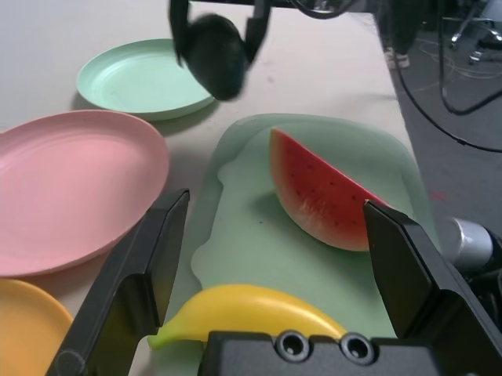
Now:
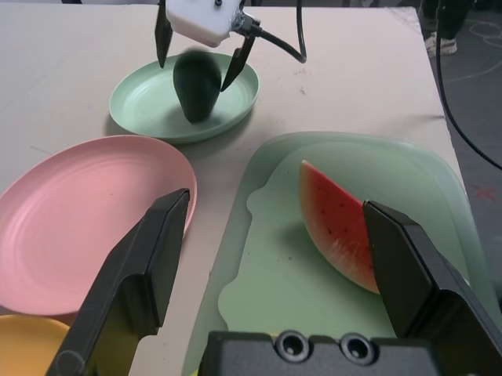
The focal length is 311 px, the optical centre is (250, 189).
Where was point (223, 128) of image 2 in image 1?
[196, 107]
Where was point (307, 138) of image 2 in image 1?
[276, 119]
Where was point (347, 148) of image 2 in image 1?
[313, 128]
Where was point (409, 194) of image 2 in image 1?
[369, 168]
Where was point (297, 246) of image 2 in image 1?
[267, 212]
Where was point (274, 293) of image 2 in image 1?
[246, 253]
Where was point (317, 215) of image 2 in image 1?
[286, 179]
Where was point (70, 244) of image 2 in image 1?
[35, 211]
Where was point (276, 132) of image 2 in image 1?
[246, 113]
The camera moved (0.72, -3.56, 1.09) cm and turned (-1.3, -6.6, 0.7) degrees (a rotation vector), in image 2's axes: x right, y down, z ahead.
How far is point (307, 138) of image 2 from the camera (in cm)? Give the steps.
Match in image 1: (276, 119)
Lens distortion: small
Without the rotation = (276, 119) rotated by (1.3, 6.6, -0.7) degrees = (312, 110)
Disparity in y = 110 - 138 = -28 px
Pixels from centre = 110 - 189 = -79 px
Depth = (focal length * move down - pixels from centre * move ahead) / disparity = (311 * (-3.56) - (-79) * 1.09) / (-28) = (-1107.16 - (-86.11)) / (-28) = -1021.05 / (-28) = 36.5 cm
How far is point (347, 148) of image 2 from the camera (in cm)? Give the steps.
Match in image 1: (313, 128)
Lens distortion: small
Without the rotation = (313, 128) rotated by (1.3, 6.6, -0.7) degrees = (351, 118)
Disparity in y = 118 - 148 = -30 px
Pixels from centre = 118 - 189 = -71 px
Depth = (focal length * move down - pixels from centre * move ahead) / disparity = (311 * (-3.56) - (-71) * 1.09) / (-30) = (-1107.16 - (-77.39)) / (-30) = -1029.77 / (-30) = 34.3 cm
